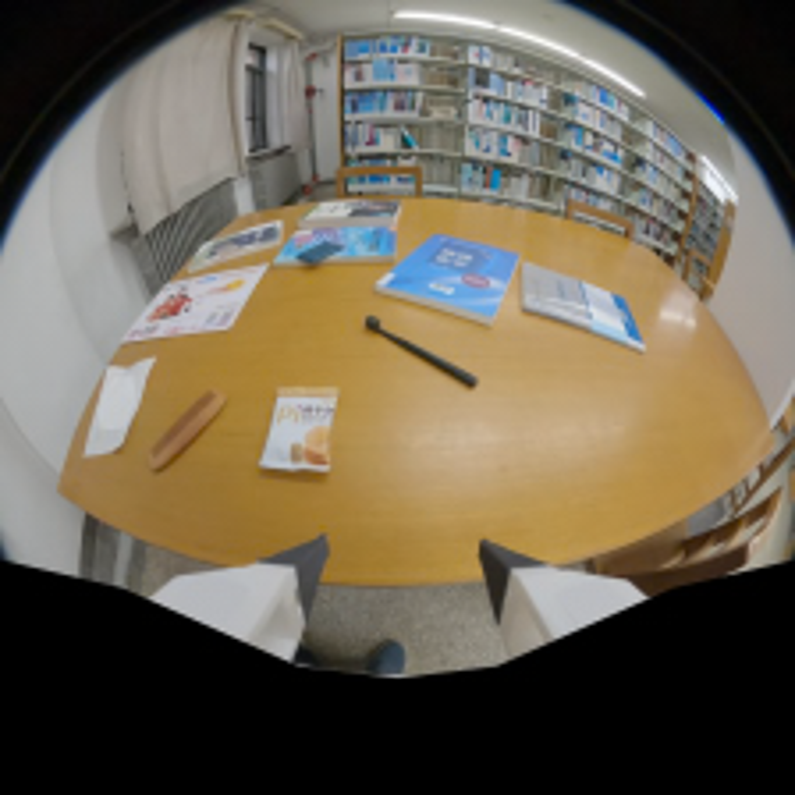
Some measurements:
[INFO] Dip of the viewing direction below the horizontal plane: 51 deg
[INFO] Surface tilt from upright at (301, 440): 86 deg
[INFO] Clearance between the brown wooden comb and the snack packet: 2.9 inches
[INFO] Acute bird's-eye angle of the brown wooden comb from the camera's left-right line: 56 deg
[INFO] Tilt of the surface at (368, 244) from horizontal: 1 deg
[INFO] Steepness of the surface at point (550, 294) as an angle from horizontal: 0 deg
